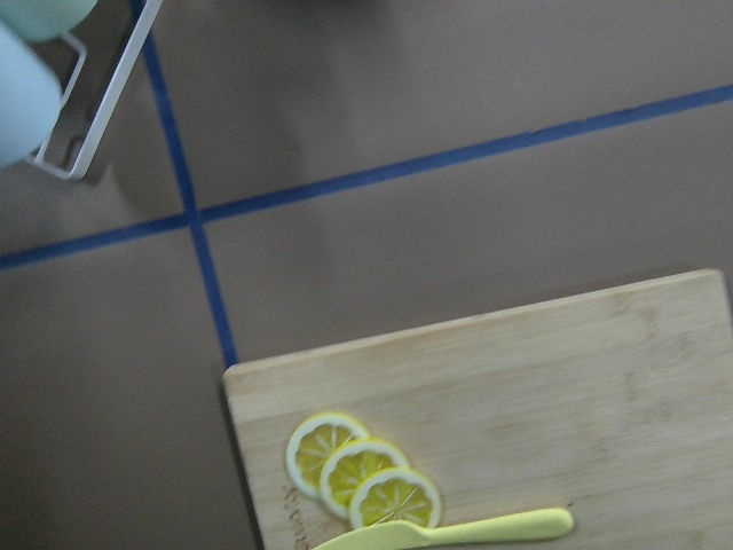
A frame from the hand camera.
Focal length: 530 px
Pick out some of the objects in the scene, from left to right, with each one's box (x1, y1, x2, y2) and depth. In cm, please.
1. light blue cup: [0, 21, 61, 168], 27.0 cm
2. white wire rack: [26, 0, 163, 180], 36.8 cm
3. wooden cutting board: [224, 270, 733, 550], 35.0 cm
4. lemon slice: [285, 412, 369, 498], 35.6 cm
5. lemon slice: [320, 438, 408, 519], 35.1 cm
6. lemon slice: [349, 467, 441, 528], 35.1 cm

